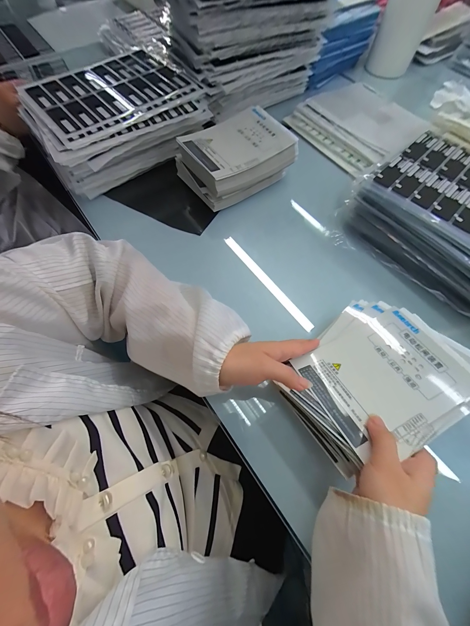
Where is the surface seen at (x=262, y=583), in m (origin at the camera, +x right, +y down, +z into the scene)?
(0.040, 0.392, 0.352)

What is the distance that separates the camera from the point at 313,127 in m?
0.558

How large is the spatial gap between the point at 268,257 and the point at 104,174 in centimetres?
67.7

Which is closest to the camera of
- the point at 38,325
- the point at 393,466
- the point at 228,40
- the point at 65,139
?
the point at 393,466

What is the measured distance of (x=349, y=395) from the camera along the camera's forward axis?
0.946 feet

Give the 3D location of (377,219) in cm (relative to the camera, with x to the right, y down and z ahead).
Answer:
(24.6, -16.1, 42.1)

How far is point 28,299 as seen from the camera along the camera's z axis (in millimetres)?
236

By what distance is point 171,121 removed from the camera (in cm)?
44.2

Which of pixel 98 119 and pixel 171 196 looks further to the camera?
pixel 171 196

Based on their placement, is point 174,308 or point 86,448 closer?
point 86,448

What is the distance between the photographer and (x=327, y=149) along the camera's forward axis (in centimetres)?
55.1

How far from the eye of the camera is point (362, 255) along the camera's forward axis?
913 mm

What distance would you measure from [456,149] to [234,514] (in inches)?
27.26

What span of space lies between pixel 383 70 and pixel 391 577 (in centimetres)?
105.0

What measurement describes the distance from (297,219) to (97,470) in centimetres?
87.7

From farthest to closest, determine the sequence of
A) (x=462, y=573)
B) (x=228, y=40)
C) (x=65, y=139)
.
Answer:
(x=228, y=40) > (x=65, y=139) > (x=462, y=573)

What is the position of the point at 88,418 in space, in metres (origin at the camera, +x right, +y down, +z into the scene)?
(-0.147, 0.106, 0.244)

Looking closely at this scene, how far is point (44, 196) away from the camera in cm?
73.8

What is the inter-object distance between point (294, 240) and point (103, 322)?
2.616 feet

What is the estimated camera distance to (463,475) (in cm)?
33.1

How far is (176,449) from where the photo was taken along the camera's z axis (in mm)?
352

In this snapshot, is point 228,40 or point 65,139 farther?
point 228,40

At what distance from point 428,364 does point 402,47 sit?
846mm
